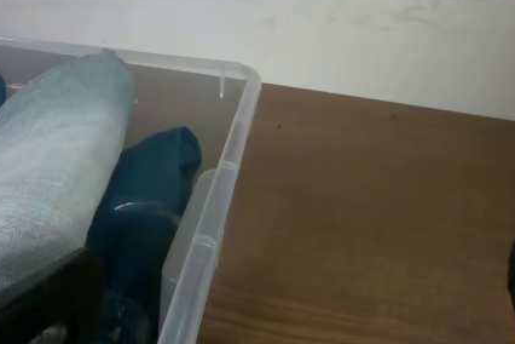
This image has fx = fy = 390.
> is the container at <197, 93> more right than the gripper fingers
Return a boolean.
False
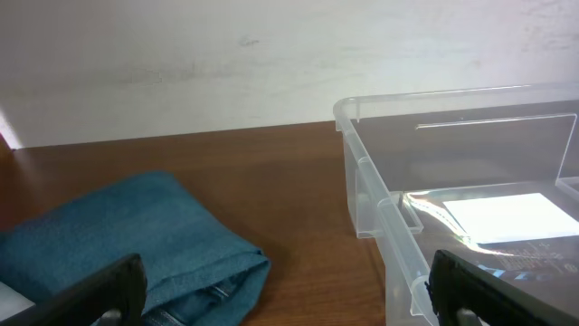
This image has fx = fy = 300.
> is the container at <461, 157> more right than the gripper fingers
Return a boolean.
True
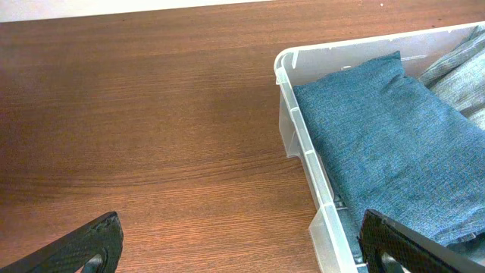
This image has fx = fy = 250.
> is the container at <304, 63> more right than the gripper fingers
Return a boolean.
True
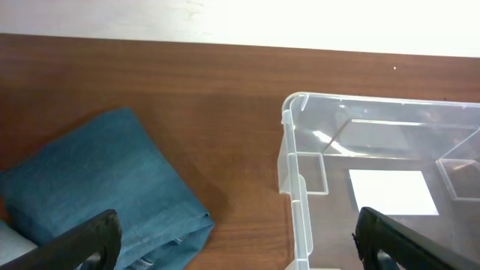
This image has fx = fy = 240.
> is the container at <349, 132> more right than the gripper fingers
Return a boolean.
True
